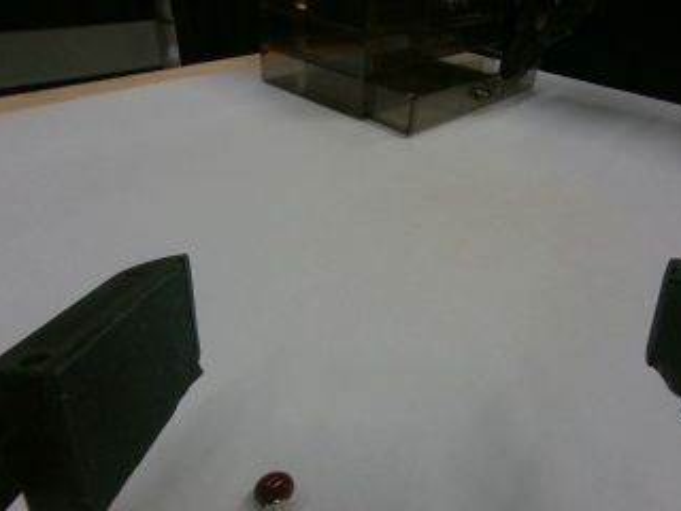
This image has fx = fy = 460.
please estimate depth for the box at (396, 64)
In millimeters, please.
398 millimeters

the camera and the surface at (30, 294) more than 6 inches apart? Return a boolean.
true

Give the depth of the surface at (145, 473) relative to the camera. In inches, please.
5.8 inches

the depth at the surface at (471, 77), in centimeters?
49.6 centimeters

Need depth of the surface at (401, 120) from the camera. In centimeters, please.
37.7 centimeters

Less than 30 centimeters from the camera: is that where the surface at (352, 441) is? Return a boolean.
true

